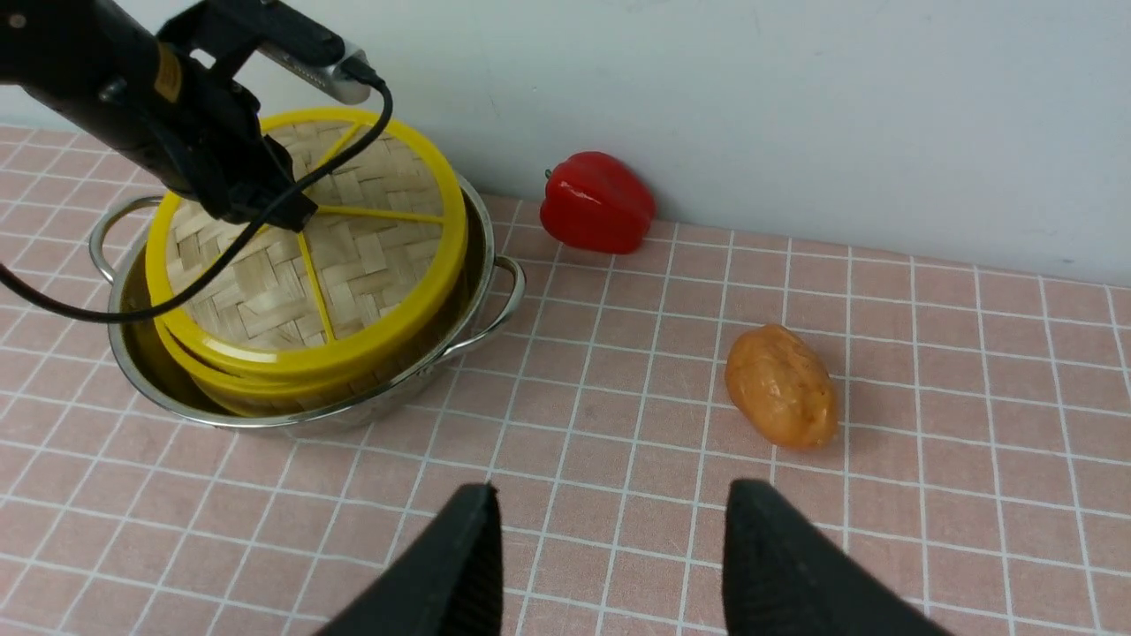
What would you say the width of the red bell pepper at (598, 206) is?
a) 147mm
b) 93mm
b
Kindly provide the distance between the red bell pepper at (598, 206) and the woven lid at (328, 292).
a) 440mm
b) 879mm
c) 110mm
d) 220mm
d
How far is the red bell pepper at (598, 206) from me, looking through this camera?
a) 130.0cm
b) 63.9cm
b
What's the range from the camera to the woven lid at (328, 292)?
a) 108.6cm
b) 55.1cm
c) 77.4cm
b
